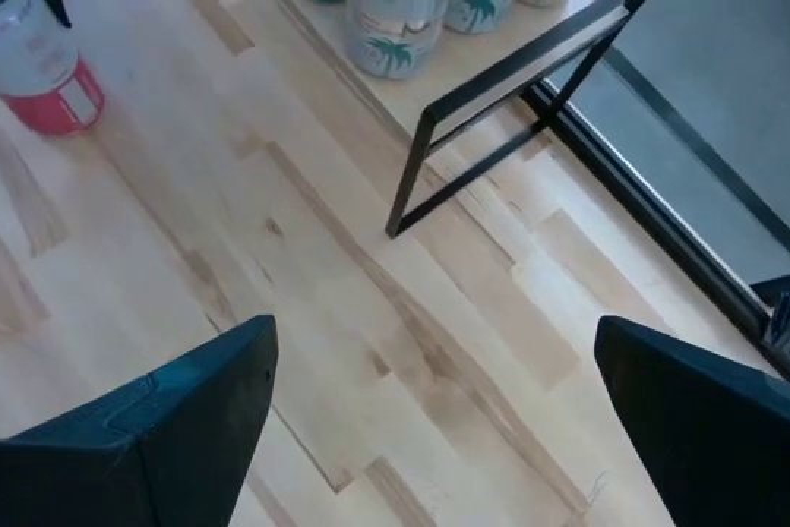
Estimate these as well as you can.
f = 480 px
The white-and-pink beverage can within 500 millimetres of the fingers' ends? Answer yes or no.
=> yes
